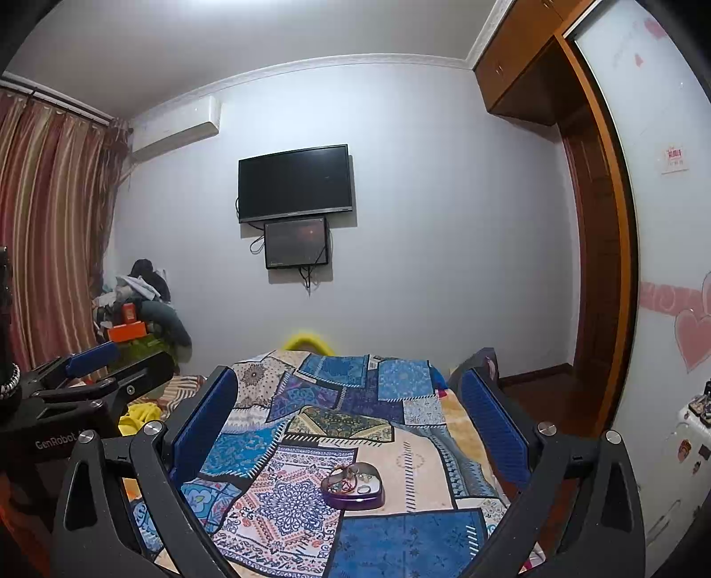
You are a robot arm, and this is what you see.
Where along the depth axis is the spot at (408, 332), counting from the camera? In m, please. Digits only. 1.71
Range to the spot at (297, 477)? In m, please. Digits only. 0.42
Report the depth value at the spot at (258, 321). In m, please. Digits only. 1.75
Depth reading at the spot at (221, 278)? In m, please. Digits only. 1.74
